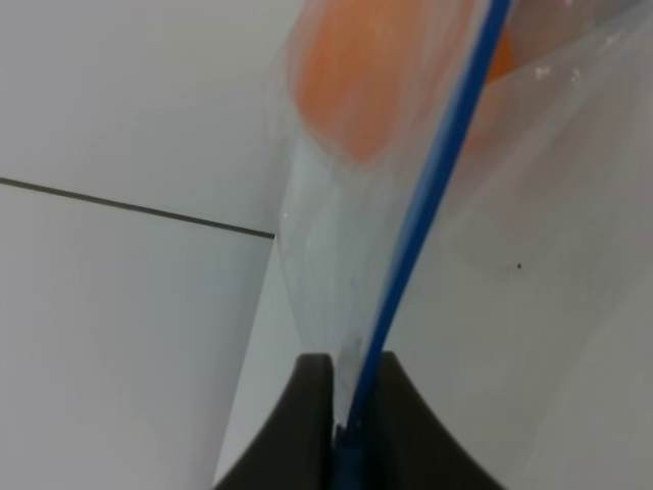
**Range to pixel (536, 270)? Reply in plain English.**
Approximately 21.9 cm.

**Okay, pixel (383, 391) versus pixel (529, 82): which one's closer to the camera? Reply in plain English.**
It's pixel (383, 391).

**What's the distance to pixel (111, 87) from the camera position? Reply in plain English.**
I'd estimate 33.8 cm.

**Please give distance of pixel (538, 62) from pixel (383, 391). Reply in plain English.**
It's about 16.3 cm.

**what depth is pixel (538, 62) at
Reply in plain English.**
Estimated at 22.2 cm.

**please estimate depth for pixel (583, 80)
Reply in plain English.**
Looks like 21.1 cm.

